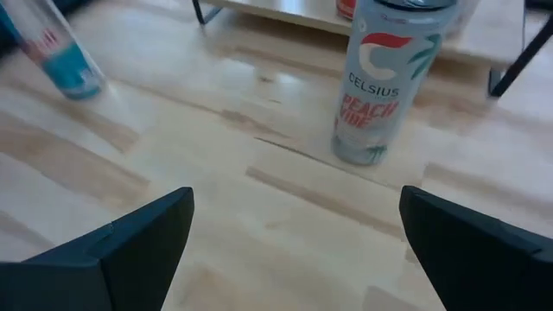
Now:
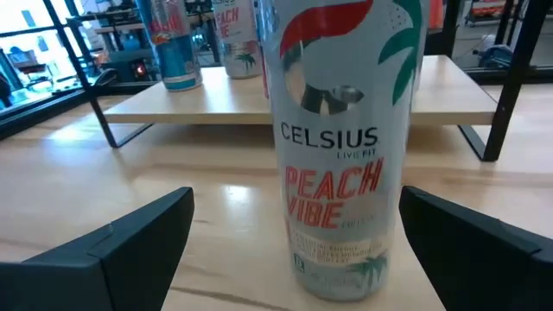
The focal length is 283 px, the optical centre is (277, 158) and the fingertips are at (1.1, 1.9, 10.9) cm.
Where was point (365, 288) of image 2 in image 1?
[370, 159]
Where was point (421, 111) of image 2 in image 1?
[461, 51]
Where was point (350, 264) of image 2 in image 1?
[365, 147]
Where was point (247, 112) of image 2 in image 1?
[312, 17]
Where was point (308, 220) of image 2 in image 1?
[350, 122]
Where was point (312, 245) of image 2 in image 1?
[348, 134]
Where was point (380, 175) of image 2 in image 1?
[394, 110]
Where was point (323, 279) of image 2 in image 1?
[349, 151]
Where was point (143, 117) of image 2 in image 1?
[229, 5]
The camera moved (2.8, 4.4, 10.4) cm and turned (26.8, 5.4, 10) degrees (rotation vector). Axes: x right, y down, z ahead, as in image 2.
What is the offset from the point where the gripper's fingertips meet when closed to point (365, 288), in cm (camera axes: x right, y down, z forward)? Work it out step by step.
Match in image 1: (370, 159)
Lens distortion: small
Corrected for the turn = (370, 159) rotated by (-26.8, -5.4, -10) degrees = (360, 283)
Shift in x = 360 − 365 = -5 px, too small to triangulate
Depth by eye ≈ 14.4 cm
Right of the camera = (x − centre x) × depth / focal length = (365 − 277) × 14.4 / 283 = 4.5 cm
Down from the camera = (y − centre y) × depth / focal length = (288 − 158) × 14.4 / 283 = 6.6 cm
Offset = (right, down, depth) − fingertips = (4.5, 6.6, 14.4) − (1.1, 1.9, 10.9) = (3.4, 4.7, 3.5) cm
Between the fingers? no
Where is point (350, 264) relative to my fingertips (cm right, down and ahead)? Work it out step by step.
Match in image 1: (365, 147)
Lens distortion: small
Corrected for the turn = (365, 147) rotated by (-26.8, -5.4, -10) degrees = (351, 271)
Shift in y = 271 − 264 = 7 px, too small to triangulate
Depth by eye ≈ 13.3 cm
Right of the camera = (x − centre x) × depth / focal length = (350 − 277) × 13.3 / 283 = 3.4 cm
Down from the camera = (y − centre y) × depth / focal length = (264 − 158) × 13.3 / 283 = 5.0 cm
Offset = (right, down, depth) − fingertips = (3.4, 5.0, 13.3) − (1.1, 1.9, 10.9) = (2.3, 3.1, 2.4) cm
Between the fingers? no
